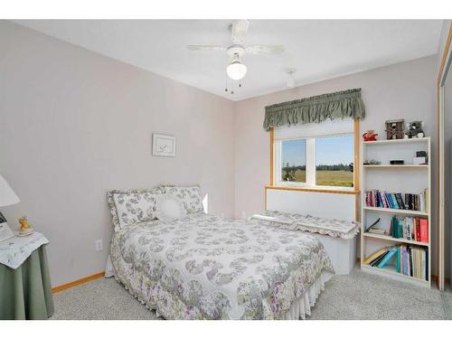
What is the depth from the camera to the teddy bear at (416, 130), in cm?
258.4
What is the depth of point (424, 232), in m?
2.43
